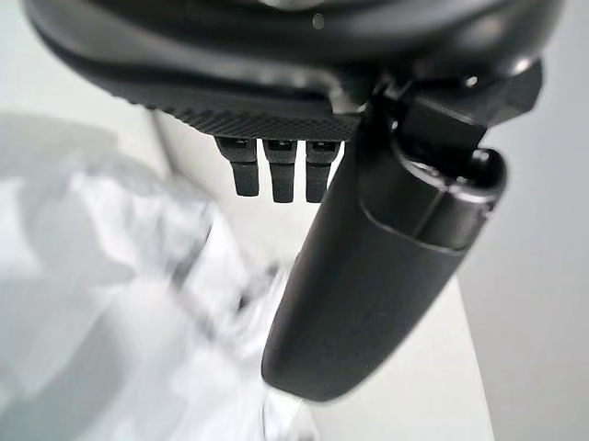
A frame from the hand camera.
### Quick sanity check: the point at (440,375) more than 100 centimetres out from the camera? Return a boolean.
False

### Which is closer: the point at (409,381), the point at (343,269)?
point at (343,269)

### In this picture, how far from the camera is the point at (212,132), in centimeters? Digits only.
7

